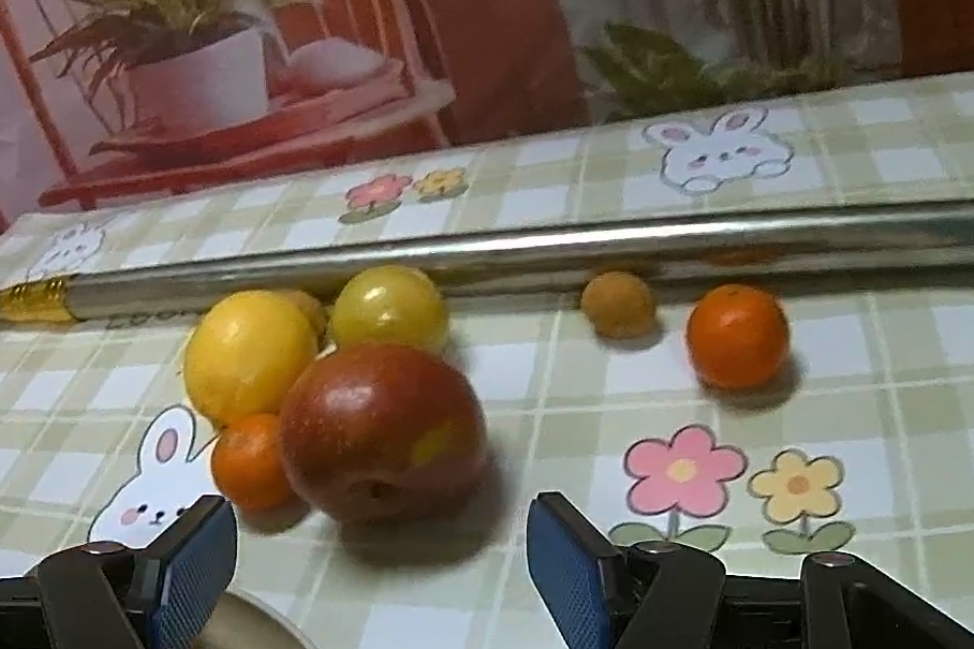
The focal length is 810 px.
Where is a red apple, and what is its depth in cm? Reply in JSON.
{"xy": [379, 422], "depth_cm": 27.0}
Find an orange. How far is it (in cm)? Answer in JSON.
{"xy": [737, 329], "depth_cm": 27.9}
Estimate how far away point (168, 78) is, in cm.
78.0
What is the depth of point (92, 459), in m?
0.404
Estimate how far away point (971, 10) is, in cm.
54.3
